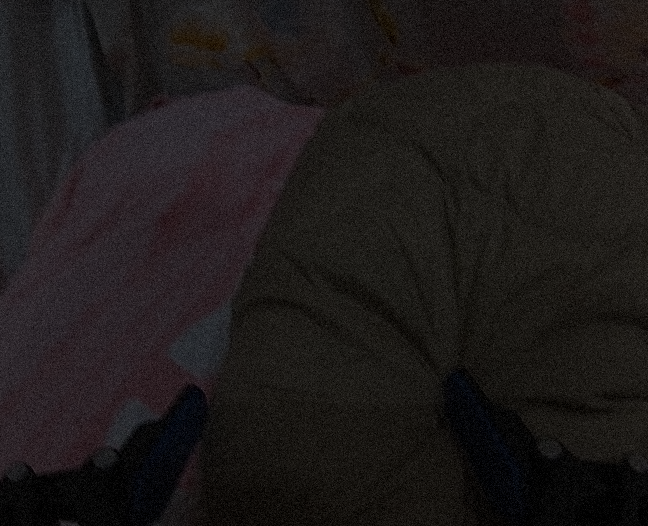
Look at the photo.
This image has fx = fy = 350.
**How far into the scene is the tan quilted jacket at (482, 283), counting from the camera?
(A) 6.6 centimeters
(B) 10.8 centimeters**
B

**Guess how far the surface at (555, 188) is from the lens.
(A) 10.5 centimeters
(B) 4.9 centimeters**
A

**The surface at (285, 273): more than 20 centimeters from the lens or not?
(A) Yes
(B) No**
B

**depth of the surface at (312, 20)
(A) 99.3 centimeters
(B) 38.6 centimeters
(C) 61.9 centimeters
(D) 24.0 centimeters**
B

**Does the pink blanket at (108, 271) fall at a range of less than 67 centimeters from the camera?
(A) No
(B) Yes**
B

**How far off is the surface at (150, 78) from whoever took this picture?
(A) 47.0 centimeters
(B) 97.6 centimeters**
A

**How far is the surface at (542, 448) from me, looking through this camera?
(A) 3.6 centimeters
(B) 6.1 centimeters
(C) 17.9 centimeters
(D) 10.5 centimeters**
B

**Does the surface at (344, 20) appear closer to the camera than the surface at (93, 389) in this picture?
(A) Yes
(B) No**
B

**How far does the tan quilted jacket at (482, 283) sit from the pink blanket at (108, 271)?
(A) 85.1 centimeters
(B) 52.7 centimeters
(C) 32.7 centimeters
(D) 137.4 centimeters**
C

